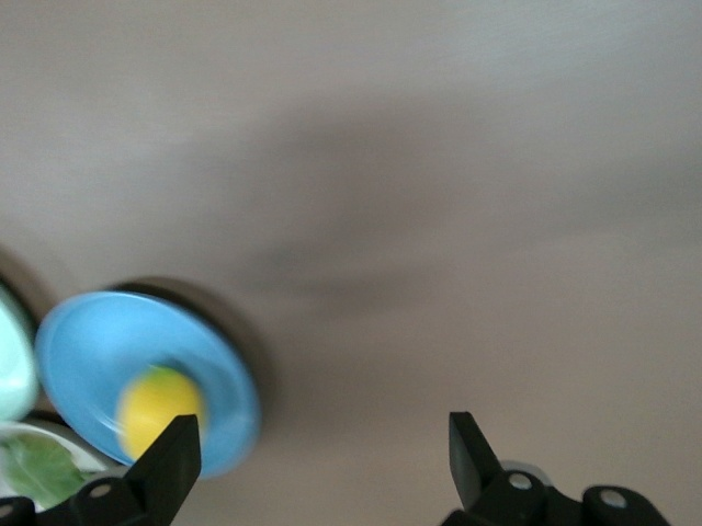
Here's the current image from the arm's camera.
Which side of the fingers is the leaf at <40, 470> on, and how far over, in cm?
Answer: 31.3 centimeters left
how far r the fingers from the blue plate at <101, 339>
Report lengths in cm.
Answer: 30.2 centimeters
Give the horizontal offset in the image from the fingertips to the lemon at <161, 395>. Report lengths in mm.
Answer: 144 millimeters left
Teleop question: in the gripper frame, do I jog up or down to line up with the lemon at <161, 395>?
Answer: down
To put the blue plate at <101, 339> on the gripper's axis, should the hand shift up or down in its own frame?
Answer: down
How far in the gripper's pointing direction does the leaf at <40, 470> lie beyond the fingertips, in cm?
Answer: 25.7 centimeters
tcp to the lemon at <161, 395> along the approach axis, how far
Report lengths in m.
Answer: 0.176 meters
